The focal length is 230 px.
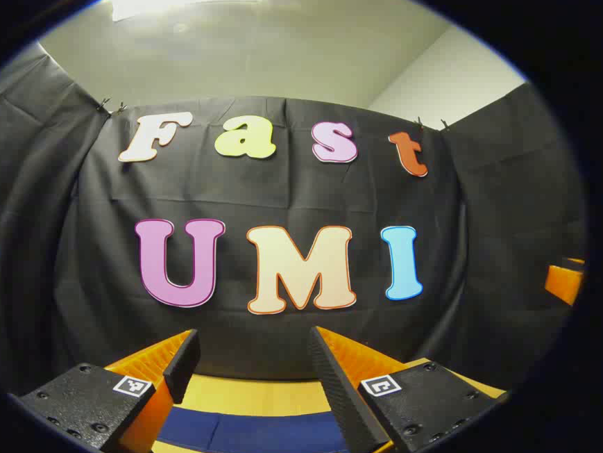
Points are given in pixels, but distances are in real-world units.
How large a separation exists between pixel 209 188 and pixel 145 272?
381 mm

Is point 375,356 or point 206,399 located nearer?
point 375,356

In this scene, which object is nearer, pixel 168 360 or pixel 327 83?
pixel 168 360

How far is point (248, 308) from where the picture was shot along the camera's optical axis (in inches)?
24.58

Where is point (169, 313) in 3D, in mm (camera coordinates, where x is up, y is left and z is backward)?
(-320, 414, -572)

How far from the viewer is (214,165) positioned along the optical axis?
678mm

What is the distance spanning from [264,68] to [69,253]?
6.542ft

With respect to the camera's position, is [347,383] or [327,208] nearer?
[347,383]

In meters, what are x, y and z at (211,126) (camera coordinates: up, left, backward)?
(0.435, 0.315, -0.704)

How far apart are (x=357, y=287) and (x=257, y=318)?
347 mm

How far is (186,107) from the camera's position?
0.708m

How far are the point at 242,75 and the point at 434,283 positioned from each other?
6.973 ft

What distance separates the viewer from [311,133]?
2.549 feet

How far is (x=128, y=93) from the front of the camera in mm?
1219

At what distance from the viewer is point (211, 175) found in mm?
670

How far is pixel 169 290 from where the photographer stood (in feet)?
1.907

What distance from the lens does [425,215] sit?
0.813 metres

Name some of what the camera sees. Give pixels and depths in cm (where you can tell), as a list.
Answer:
- jeans (257, 433)
- table (257, 394): 50.7 cm
